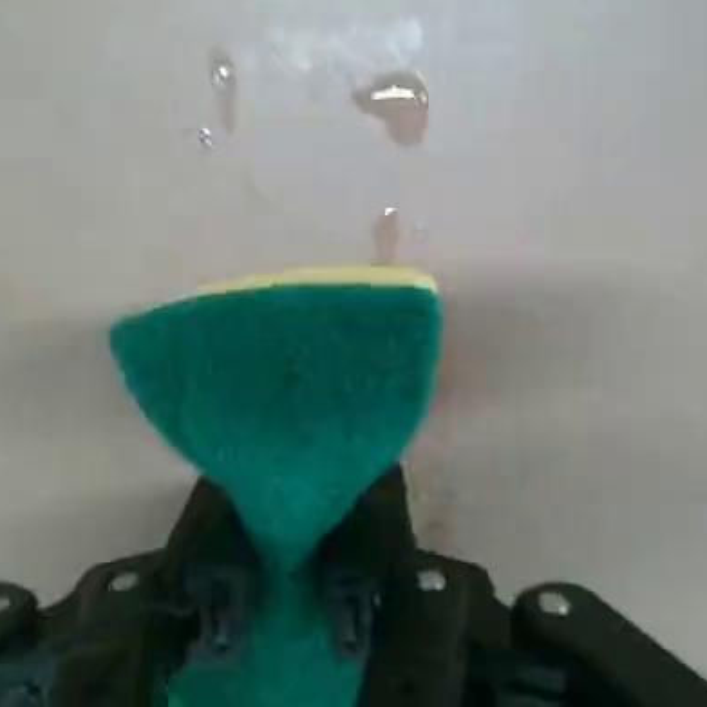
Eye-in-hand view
To grasp the small drop near (396,100), what opening width is needed? Measure in m. Reply in plain English. -> It's about 0.019 m across.
Estimate depth: the sponge near (292,380). Measure in m. Reply in plain English. -> Roughly 0.128 m from the viewpoint.
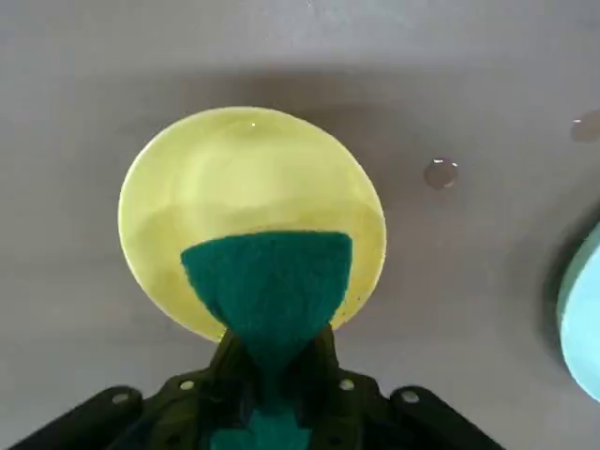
Estimate depth: the small yellow dish. Measure in m. Reply in plain English. -> Roughly 0.187 m from the viewpoint.
